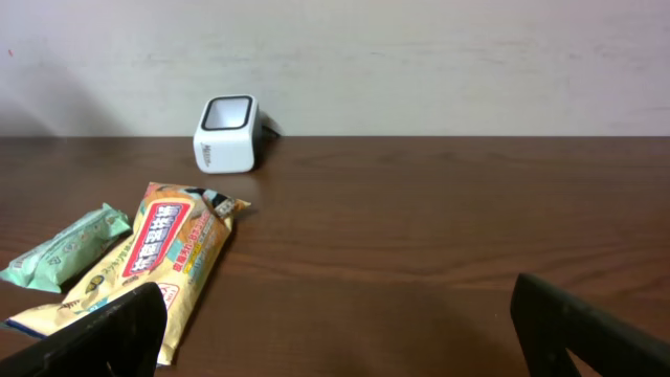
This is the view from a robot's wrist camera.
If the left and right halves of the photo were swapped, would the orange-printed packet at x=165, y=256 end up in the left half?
no
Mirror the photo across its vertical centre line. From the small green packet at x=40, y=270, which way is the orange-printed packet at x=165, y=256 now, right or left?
left
